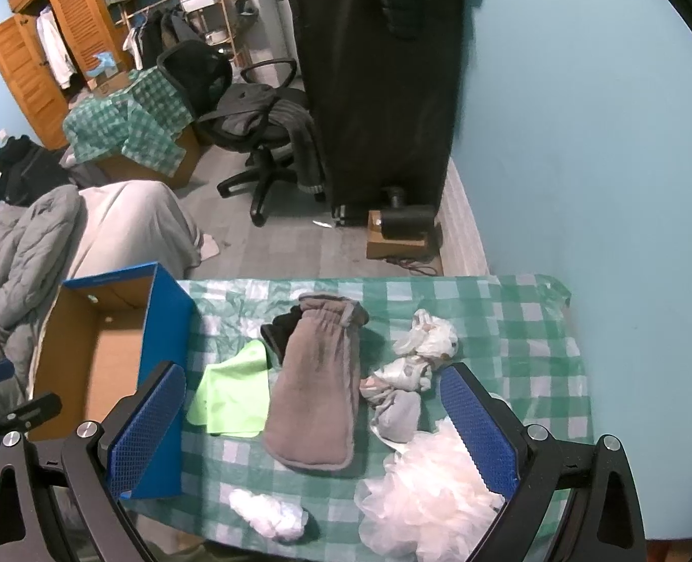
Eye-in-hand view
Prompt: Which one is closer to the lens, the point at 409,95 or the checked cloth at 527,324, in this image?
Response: the checked cloth at 527,324

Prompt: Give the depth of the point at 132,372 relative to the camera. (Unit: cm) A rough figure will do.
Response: roughly 39 cm

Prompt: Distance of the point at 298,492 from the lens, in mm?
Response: roughly 308 mm

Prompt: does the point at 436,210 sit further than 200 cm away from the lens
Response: no

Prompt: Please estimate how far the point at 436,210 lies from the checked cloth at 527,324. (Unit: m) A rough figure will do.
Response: roughly 0.96 m

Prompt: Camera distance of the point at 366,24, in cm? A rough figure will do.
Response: roughly 63 cm

